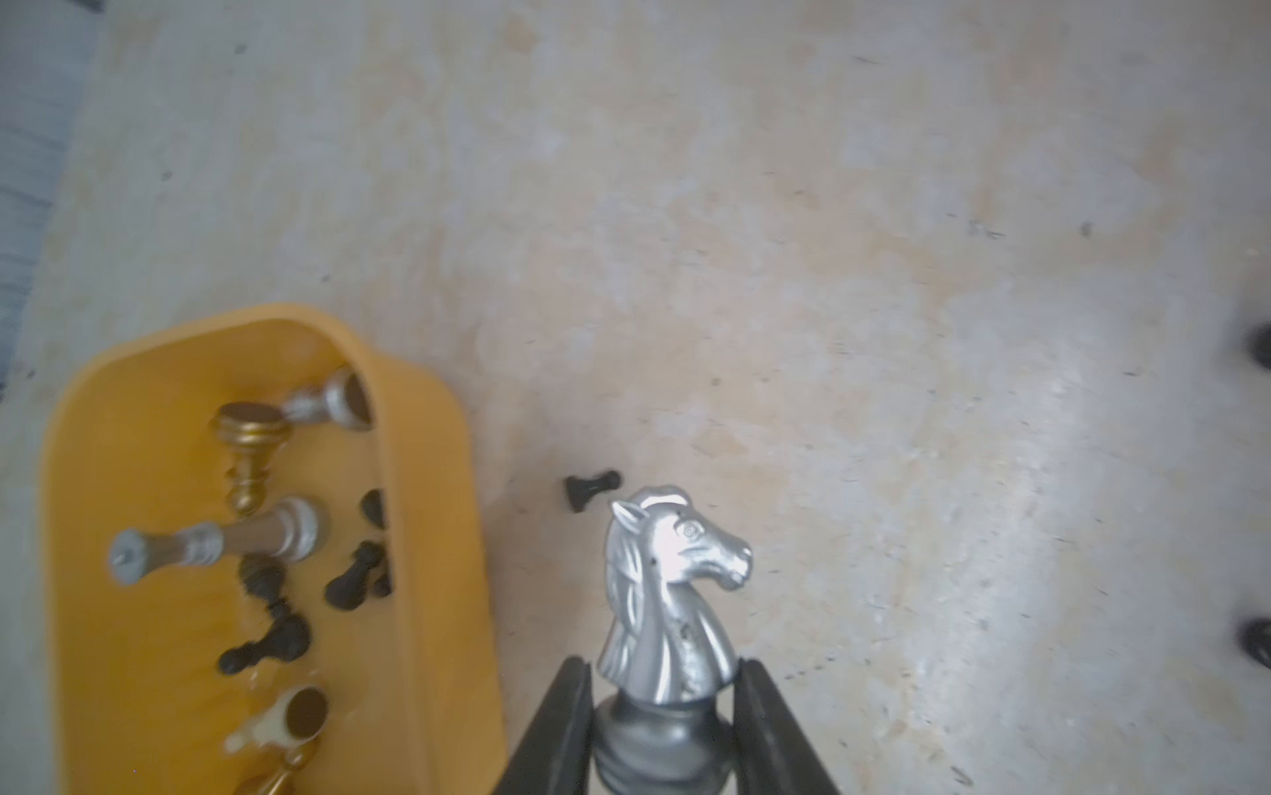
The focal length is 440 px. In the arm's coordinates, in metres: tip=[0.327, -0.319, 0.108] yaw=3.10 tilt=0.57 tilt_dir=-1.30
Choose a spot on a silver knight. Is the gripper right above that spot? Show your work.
Silver knight: pixel (670, 592)
Going straight down, the gripper lands at: (646, 664)
Offset right in the image ≈ 0.008 m
Offset up in the image ≈ 0.019 m
Image right, in the arm's axes = (cos(yaw), sin(yaw)) = (cos(3.10), sin(3.10)) = (-0.999, 0.042)
Image up, in the arm's axes = (-sin(yaw), cos(yaw)) = (-0.042, -0.999)
Move = offset right × image right + offset up × image up = 0.008 × (-0.999, 0.042) + 0.019 × (-0.042, -0.999) = (-0.009, -0.019) m
New position = tip + move = (0.327, -0.319) + (-0.009, -0.019) = (0.318, -0.338) m
Distance to move = √((-0.009)² + (-0.019)²) = 0.021 m
Lined up (within 0.02 m)? 0.021 ≥ 0.02, so no
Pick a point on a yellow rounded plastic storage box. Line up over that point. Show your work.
Yellow rounded plastic storage box: pixel (440, 550)
Going straight down, the gripper lands at: (646, 664)
Offset right in the image ≈ -0.092 m
Offset up in the image ≈ 0.007 m
Image right, in the arm's axes = (cos(yaw), sin(yaw)) = (cos(3.10), sin(3.10)) = (-0.999, 0.042)
Image up, in the arm's axes = (-sin(yaw), cos(yaw)) = (-0.042, -0.999)
Move = offset right × image right + offset up × image up = -0.092 × (-0.999, 0.042) + 0.007 × (-0.042, -0.999) = (0.092, -0.011) m
New position = tip + move = (0.327, -0.319) + (0.092, -0.011) = (0.419, -0.330) m
Distance to move = √(0.092² + (-0.011)²) = 0.093 m
Lined up to begin with (within 0.02 m)? 0.093 ≥ 0.02, so no
